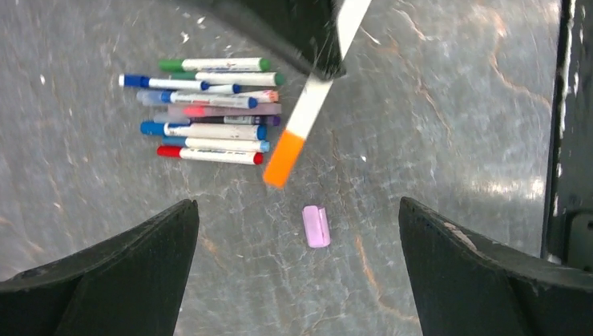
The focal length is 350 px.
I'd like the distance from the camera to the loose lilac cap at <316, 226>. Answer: It's 34.2 cm away.
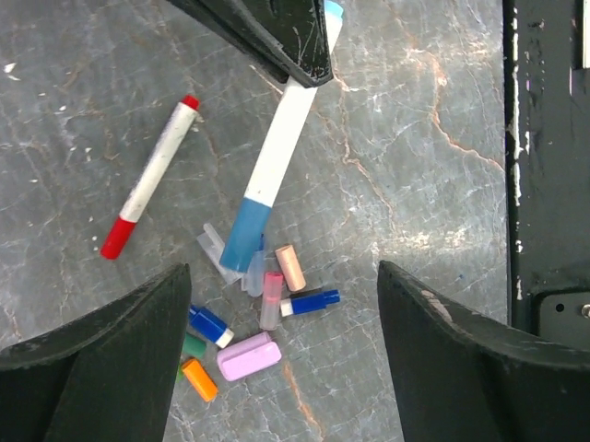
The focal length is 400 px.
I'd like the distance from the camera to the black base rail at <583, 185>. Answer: It's 28.1 cm away.
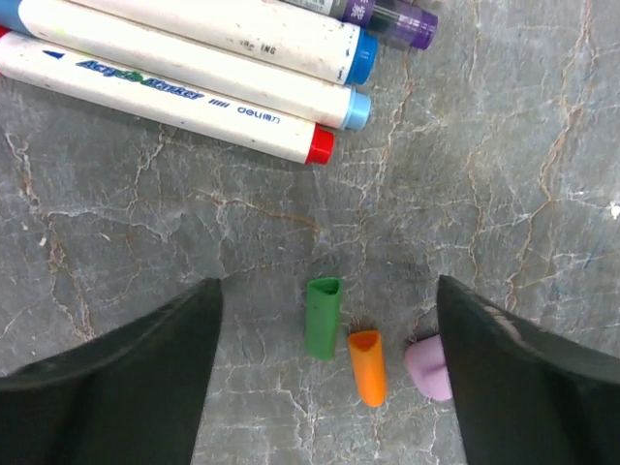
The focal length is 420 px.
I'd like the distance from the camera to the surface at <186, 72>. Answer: It's 11.4 cm away.
